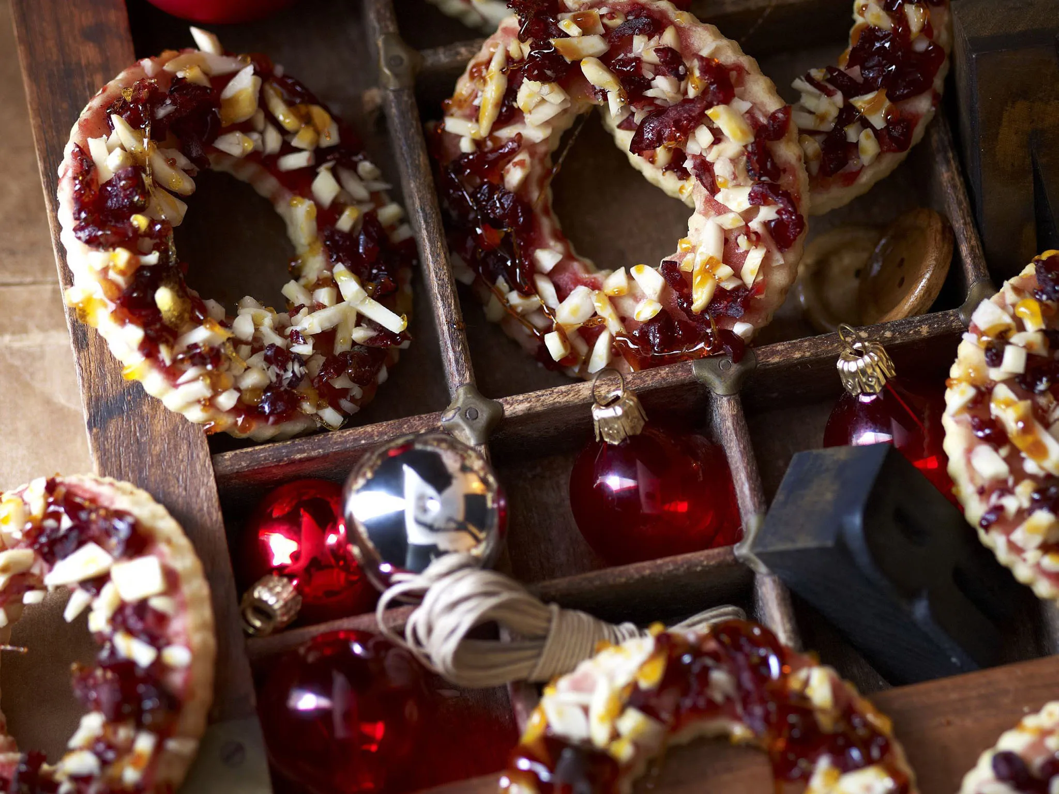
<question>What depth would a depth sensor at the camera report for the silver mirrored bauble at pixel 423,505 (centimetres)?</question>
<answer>27.6 cm.</answer>
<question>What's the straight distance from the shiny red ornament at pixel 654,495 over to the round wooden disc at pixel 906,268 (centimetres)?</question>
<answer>8.0 cm.</answer>
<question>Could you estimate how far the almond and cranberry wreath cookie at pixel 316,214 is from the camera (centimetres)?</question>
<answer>32.8 cm.</answer>
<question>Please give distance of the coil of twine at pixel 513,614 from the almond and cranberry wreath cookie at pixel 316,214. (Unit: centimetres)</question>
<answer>10.0 cm.</answer>
